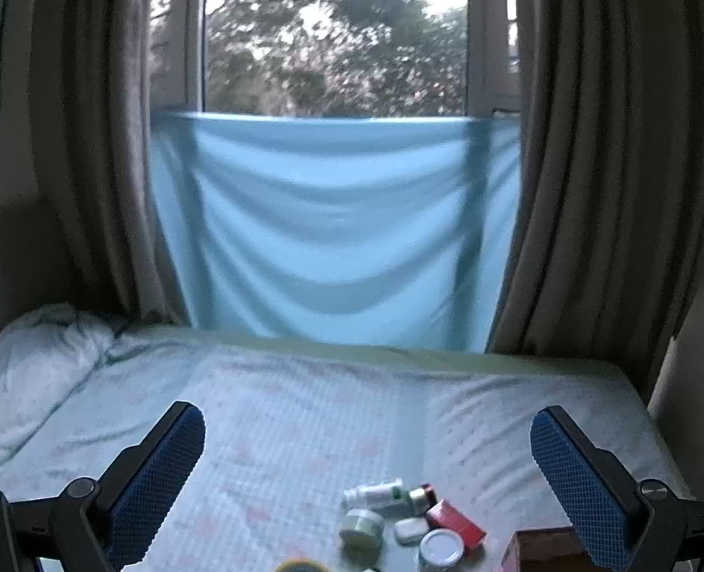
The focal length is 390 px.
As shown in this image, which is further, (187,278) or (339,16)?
(187,278)

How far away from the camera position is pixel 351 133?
103.7 centimetres

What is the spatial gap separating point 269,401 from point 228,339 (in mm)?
348

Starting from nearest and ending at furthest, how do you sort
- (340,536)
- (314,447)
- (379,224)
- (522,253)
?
(340,536)
(314,447)
(522,253)
(379,224)

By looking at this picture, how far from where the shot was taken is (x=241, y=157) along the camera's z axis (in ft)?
3.66

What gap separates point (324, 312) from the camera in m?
1.27

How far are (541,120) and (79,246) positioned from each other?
1.49m

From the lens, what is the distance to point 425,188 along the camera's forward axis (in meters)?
1.06

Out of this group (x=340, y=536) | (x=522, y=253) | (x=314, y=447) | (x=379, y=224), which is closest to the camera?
(x=340, y=536)

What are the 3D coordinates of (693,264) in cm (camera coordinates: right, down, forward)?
(93.5, -7.4, 76.1)

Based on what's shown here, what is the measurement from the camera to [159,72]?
105.5cm

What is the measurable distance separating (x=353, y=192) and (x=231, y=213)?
40.2 cm

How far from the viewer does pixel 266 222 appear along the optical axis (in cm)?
118.4

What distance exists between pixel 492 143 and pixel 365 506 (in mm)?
945

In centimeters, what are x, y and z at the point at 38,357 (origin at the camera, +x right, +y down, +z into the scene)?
(-97.1, 20.0, 89.2)

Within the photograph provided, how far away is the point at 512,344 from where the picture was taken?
1.06 m

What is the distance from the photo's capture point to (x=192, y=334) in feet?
4.07

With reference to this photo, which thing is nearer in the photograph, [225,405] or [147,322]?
[225,405]

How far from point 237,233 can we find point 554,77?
1.02 m

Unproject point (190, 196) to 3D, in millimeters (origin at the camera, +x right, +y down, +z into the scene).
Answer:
(-534, -301, 1190)

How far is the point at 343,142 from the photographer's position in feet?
3.45

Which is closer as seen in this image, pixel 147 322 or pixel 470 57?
pixel 470 57

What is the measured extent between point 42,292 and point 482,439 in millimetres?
1515
